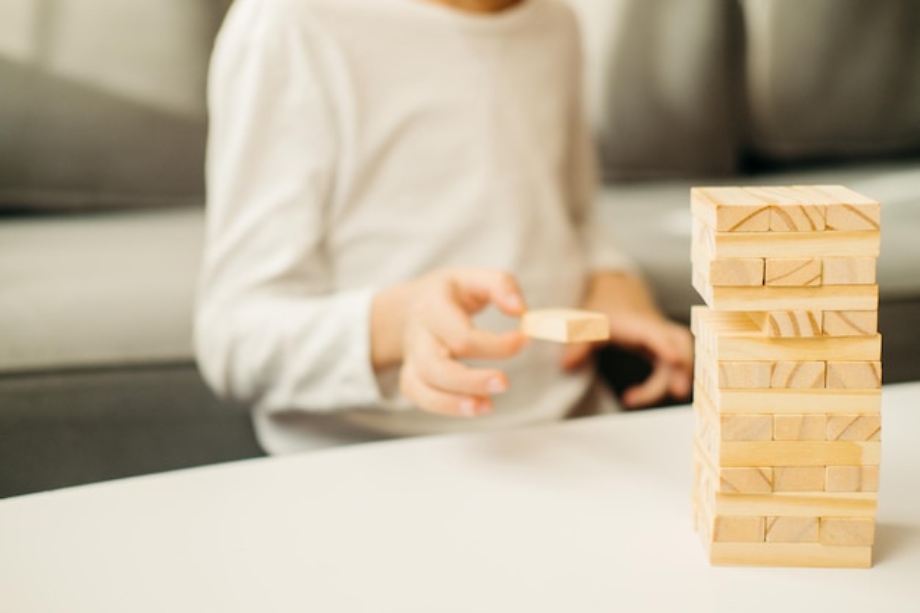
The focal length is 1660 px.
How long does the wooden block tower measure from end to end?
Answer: 16.7 cm
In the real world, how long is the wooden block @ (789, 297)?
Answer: 7.8 cm
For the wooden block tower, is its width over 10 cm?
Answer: No
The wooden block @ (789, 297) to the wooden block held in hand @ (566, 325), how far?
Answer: 13.1 cm
